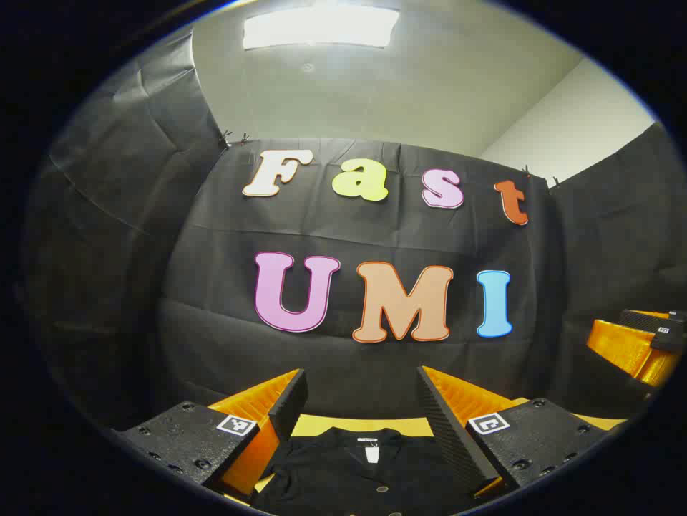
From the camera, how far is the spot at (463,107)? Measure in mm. 1384 millimetres
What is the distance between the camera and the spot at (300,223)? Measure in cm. 84.1 centimetres
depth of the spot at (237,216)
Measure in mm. 871 millimetres
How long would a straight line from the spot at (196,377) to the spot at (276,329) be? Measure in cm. 42.7 centimetres
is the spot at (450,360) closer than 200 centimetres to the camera yes
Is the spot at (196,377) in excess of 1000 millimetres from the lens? no
